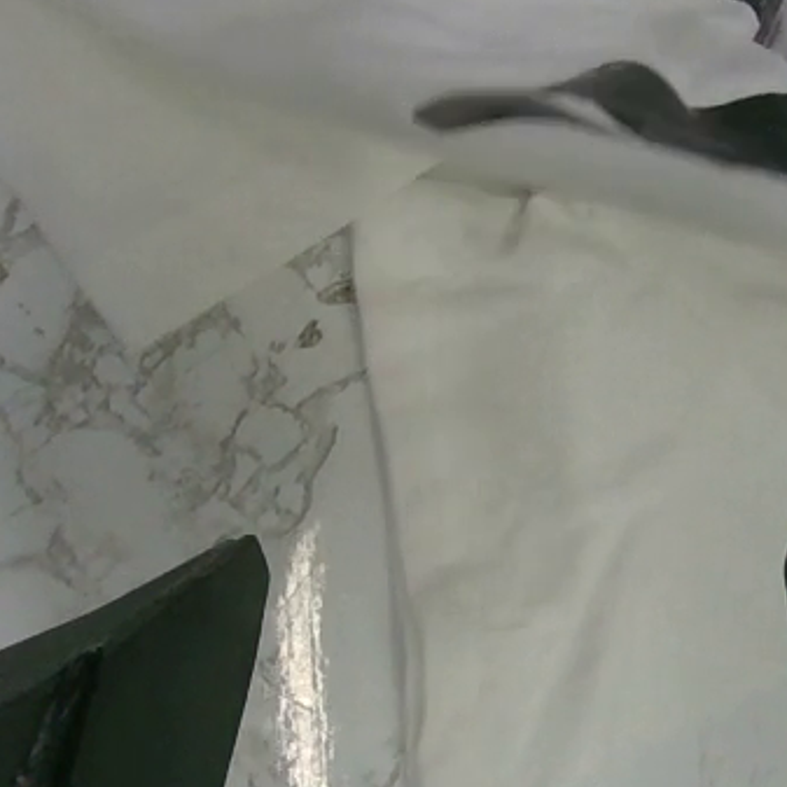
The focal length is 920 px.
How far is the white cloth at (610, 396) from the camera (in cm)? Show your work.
Physical size: about 17.7 cm
Edge pixels: (555, 201), (701, 718)
Size in pixels = sqrt((701 - 555)^2 + (718 - 201)^2) = 537 px
Depth = focal length * physical size / size in pixels = 920 * 17.7 / 537 = 30.3 cm
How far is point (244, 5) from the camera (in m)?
0.231
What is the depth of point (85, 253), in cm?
21.6
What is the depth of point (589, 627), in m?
0.288
